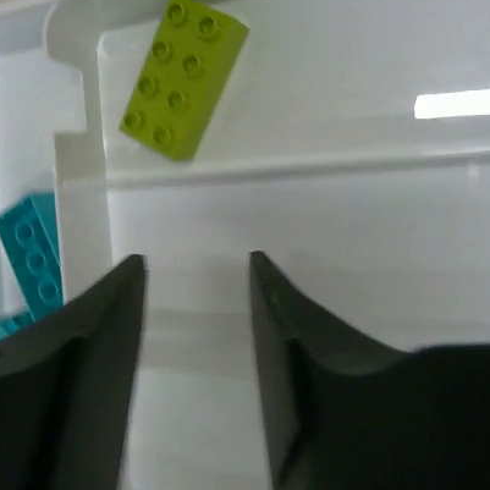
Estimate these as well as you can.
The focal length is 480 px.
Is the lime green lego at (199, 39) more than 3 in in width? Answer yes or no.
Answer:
no
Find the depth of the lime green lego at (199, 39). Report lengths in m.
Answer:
roughly 0.196 m
